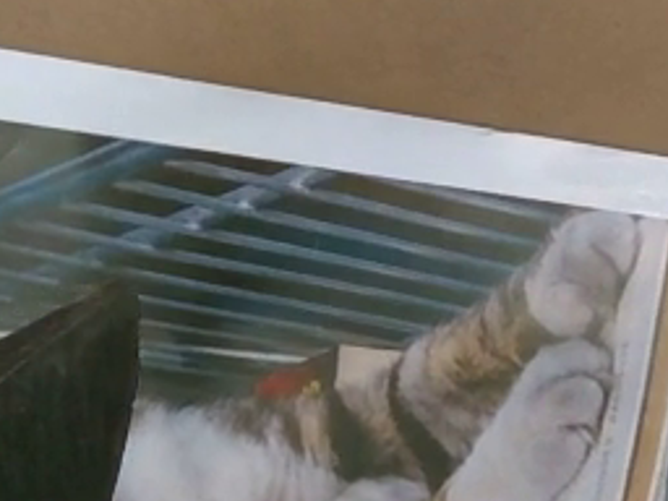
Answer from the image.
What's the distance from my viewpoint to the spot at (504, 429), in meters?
0.272 m.

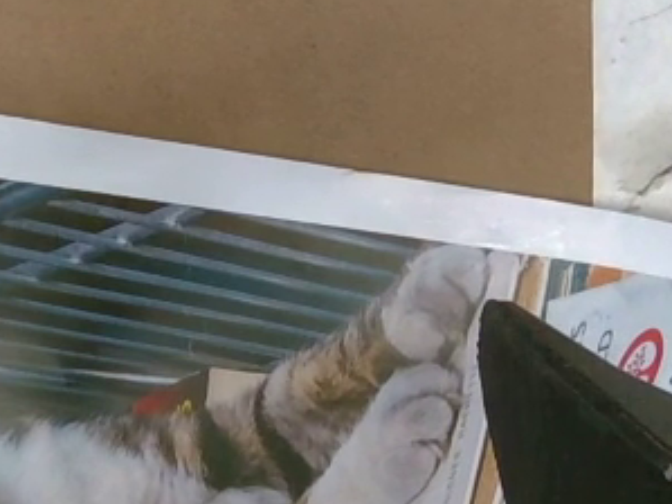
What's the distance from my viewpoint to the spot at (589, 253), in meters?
0.257 m.

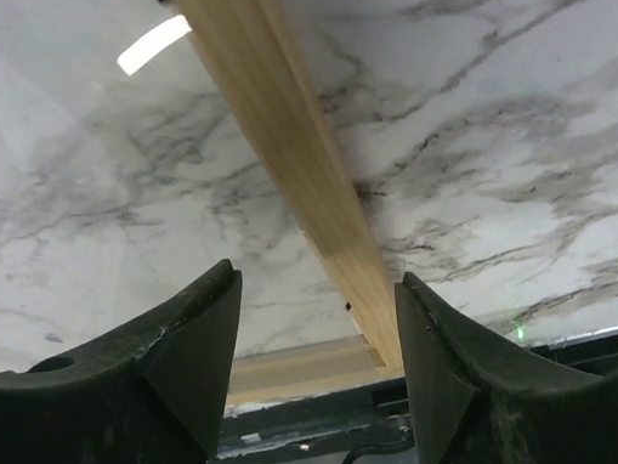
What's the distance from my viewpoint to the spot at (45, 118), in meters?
0.126 m.

